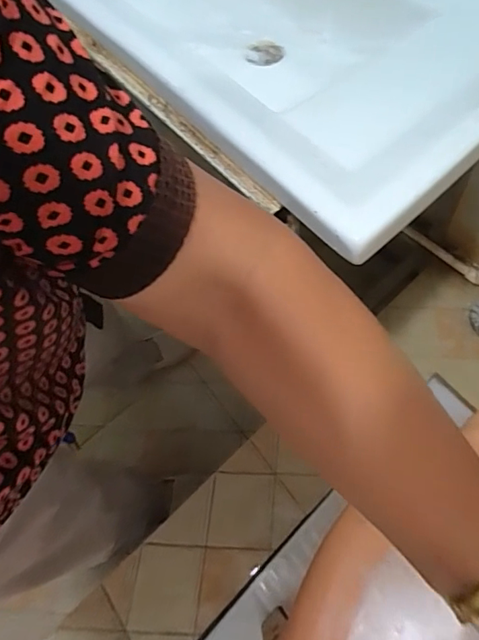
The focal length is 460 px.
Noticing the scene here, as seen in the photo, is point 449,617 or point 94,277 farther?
point 449,617

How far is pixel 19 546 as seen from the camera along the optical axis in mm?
605

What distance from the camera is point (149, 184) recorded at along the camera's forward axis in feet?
0.63

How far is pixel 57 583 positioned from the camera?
1196 mm

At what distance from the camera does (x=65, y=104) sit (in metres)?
0.17

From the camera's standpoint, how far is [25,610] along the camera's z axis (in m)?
1.19

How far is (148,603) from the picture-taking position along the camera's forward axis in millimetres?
911

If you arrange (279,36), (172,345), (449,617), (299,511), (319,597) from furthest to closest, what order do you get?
1. (172,345)
2. (299,511)
3. (279,36)
4. (449,617)
5. (319,597)

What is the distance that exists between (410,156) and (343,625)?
0.41 m

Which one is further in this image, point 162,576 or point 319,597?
point 162,576

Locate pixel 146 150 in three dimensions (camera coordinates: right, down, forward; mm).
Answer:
(-39, -74, 192)

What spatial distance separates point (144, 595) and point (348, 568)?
0.52 meters

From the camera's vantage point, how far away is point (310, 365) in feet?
0.74

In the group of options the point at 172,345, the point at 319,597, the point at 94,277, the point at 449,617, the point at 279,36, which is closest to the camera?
the point at 94,277

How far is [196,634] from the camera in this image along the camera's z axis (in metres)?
0.89

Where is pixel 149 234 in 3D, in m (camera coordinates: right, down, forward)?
(-0.035, -0.039, 0.196)

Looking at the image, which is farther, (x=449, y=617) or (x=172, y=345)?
(x=172, y=345)

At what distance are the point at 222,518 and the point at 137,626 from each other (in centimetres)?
17.9

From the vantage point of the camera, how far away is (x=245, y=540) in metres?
0.92

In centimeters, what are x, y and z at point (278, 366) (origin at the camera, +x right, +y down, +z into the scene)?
(2.2, 1.7, 23.9)

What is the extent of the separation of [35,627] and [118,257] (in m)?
1.18

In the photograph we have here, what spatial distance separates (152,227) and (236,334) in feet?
0.24

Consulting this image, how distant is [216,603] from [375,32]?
0.91 meters
